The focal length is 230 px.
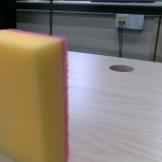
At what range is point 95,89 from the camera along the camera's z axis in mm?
363

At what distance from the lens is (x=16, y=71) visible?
0.157 m

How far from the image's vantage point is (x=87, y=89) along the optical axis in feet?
1.188

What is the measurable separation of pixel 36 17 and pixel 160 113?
1.453m

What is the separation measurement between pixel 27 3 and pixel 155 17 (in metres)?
0.742

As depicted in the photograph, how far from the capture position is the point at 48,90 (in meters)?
0.155

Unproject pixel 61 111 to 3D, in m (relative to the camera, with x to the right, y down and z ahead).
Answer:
(-0.015, 0.023, 0.171)

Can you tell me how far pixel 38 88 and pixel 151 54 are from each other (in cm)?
136.8

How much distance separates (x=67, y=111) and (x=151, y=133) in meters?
0.119

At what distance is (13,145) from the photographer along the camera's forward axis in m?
0.192

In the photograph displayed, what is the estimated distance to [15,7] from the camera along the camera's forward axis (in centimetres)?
136.3

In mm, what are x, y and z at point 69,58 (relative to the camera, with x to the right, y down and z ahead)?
(-28, -51, 531)

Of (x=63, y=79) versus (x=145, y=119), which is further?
(x=145, y=119)

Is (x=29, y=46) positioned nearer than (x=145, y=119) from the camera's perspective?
Yes

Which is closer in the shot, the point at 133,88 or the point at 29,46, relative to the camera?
the point at 29,46

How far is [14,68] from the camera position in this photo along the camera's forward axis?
6.17 inches

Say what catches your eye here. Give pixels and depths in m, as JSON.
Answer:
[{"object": "sponge", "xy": [25, 100], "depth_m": 0.160}]

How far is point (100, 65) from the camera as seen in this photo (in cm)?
49.4
